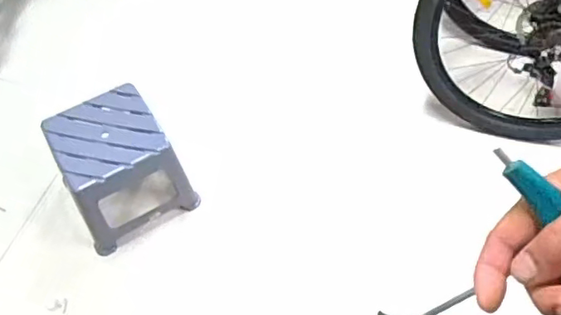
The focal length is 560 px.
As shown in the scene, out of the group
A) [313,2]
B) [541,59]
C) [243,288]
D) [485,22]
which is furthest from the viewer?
[313,2]

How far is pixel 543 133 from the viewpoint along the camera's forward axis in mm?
1537

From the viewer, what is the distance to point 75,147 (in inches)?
50.15

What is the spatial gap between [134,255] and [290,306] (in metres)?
0.425

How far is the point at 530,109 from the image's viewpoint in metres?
1.557

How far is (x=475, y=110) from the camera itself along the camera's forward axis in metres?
1.552

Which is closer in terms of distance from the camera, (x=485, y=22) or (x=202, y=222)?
(x=202, y=222)

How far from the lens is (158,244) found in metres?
1.466

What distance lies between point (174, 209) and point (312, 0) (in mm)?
1100

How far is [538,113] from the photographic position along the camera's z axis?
61.84 inches

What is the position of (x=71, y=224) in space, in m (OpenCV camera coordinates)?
(-0.538, 0.172, 1.450)

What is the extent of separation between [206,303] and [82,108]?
1.891ft

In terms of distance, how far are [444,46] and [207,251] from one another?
0.837 meters

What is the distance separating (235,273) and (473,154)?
29.27 inches

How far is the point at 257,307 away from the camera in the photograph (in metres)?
1.468

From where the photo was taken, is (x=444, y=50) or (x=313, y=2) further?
(x=313, y=2)

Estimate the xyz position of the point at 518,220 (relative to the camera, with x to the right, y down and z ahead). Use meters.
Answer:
(0.152, 0.040, 0.359)

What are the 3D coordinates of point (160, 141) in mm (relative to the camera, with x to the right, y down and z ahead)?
(-274, -37, 1284)

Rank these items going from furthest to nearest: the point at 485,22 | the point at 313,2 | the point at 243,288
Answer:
the point at 313,2 > the point at 485,22 > the point at 243,288

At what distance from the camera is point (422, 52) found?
4.965ft

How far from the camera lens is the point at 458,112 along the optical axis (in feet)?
5.163

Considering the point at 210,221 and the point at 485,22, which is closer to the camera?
the point at 210,221

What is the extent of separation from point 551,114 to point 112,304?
1249 mm
